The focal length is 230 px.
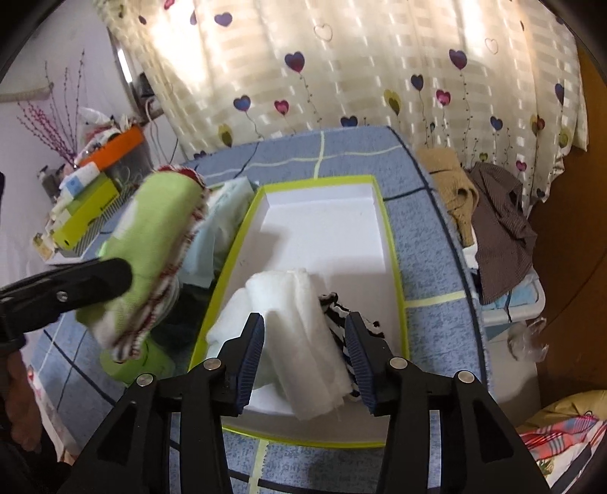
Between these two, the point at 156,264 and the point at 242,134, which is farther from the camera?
the point at 242,134

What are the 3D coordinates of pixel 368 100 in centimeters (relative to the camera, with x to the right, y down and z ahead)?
(17.7, -42.0, 50.5)

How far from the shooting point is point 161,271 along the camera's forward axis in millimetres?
105

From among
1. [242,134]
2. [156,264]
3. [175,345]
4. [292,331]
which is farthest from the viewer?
[242,134]

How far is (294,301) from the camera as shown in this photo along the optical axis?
145 mm

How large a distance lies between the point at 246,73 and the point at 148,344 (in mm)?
638

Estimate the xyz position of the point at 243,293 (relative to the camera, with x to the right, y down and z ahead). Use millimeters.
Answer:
(-43, 25, 166)

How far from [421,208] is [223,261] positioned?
0.231m

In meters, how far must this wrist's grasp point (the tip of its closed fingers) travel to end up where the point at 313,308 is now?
0.017

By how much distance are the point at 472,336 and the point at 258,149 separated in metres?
0.558

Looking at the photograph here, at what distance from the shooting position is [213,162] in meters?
0.538

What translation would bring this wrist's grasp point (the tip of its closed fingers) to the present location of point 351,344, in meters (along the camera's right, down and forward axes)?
(0.022, 0.004, -0.025)

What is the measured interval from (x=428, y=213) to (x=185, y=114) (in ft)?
2.295

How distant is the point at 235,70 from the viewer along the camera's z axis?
44.9 cm

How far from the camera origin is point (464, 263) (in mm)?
189

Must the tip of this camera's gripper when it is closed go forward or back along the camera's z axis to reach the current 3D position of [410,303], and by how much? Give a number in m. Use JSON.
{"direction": "forward", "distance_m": 0.055}

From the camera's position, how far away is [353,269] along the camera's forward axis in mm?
225

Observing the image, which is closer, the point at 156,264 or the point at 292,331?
the point at 156,264

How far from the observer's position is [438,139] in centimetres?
54.3

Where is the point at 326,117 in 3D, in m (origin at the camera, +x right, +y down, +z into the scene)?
(0.068, -0.394, 0.567)

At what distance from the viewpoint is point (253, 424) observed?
0.454ft

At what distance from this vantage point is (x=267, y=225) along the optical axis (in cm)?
29.7

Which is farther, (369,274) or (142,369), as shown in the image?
(369,274)

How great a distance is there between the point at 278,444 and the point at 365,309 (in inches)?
5.18

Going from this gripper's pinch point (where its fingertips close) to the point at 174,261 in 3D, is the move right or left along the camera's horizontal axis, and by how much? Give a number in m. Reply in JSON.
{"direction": "left", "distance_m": 0.070}

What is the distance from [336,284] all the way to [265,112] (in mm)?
546

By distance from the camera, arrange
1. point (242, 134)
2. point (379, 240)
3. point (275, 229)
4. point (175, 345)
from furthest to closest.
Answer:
point (242, 134) → point (275, 229) → point (379, 240) → point (175, 345)
